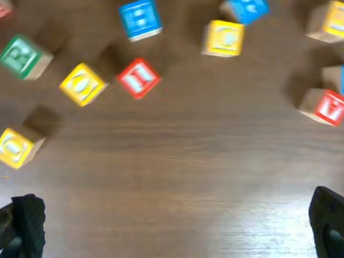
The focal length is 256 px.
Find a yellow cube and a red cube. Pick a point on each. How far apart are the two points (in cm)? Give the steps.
Yellow cube: pixel (82, 83), depth ≈ 24.1 cm
Red cube: pixel (139, 78), depth ≈ 24.5 cm
Difference in the image plane ≈ 5.4 cm
Depth difference = 24.5 - 24.1 = 0.4 cm
Total distance = sqrt(difference in the image plane^2 + depth difference^2) = sqrt(5.4^2 + 0.4^2) = 5.4 cm
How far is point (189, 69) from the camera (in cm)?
27.9
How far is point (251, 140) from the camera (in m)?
0.297
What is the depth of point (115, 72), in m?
0.272
